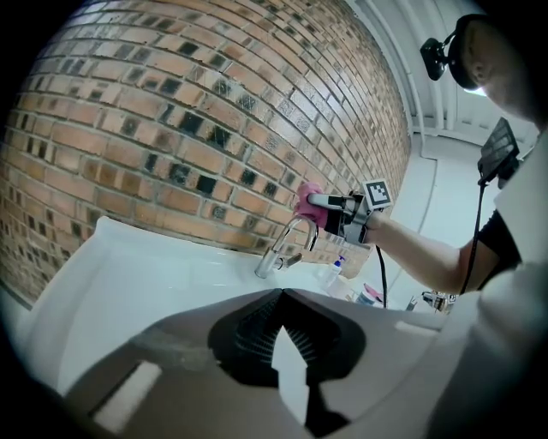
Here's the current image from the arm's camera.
How much more distant than pixel [219, 305] is the faucet at [269, 258]?
Answer: 33.5 cm behind.
How much more distant than pixel [271, 233] is pixel [336, 243]?
Answer: 24.6 cm behind.
How much more distant than pixel [213, 239] is pixel [321, 259]?
Answer: 32.4 cm behind.
